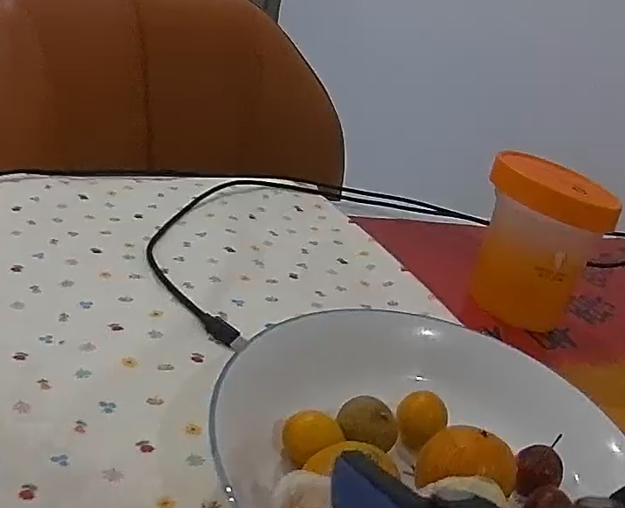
| the orange chair at [149, 87] depth | 68.3 centimeters |
| the tangerine at [464, 456] depth value | 24.7 centimeters |
| the brownish fruit at [367, 422] z-depth | 26.7 centimeters |
